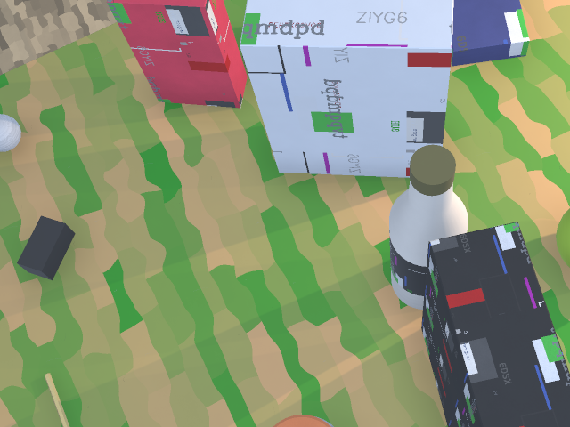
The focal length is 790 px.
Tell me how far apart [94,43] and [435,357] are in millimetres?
522

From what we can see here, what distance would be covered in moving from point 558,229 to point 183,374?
36.1cm

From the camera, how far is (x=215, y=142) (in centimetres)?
82.3

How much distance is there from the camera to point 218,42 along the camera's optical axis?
28.87 inches

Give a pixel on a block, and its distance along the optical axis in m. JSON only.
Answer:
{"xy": [46, 247], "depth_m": 0.770}

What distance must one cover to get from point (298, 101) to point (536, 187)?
9.99 inches

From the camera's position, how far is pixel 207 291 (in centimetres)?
75.8

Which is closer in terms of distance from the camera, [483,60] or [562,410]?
[562,410]

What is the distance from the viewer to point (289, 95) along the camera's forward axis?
661 mm

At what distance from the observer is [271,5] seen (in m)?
0.61

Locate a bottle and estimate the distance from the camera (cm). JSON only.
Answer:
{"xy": [423, 220], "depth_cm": 57.0}

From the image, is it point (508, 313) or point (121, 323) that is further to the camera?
point (121, 323)

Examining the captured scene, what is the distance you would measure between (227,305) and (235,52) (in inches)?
9.91

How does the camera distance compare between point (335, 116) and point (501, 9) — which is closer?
point (335, 116)

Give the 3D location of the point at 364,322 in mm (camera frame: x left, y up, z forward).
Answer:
(-73, -100, 725)

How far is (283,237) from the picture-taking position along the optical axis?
0.77 m

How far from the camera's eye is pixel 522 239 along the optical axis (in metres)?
0.51

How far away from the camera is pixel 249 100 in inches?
33.01

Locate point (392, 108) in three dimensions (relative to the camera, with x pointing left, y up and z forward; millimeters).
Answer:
(-90, 87, 663)
